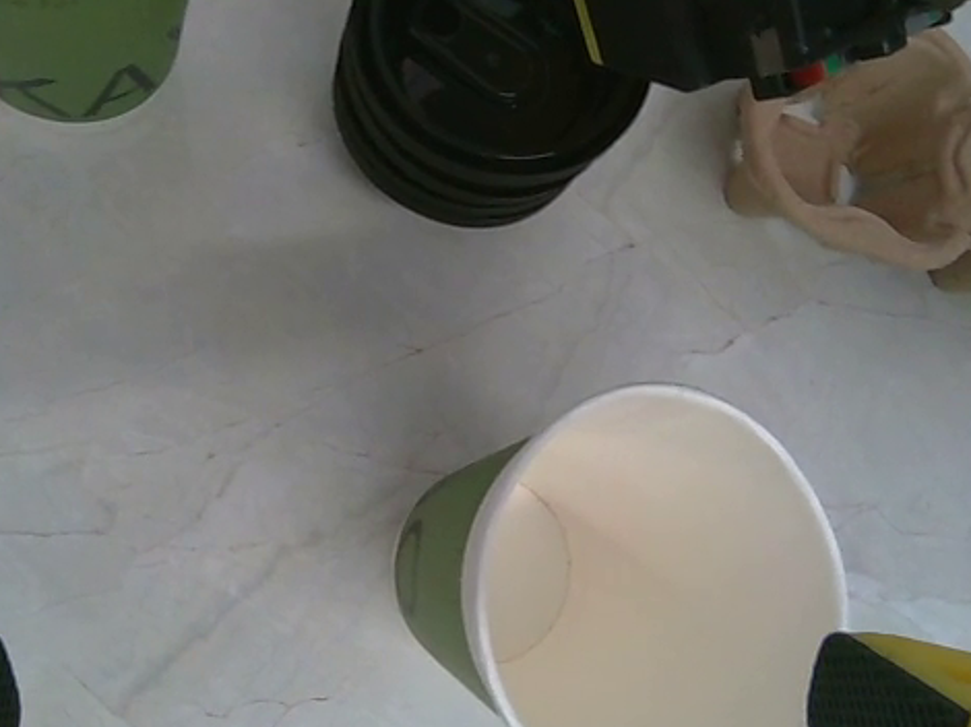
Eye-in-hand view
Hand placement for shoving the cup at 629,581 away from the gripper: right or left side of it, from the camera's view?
Left
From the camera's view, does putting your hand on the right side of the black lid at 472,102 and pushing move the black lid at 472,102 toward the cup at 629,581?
No
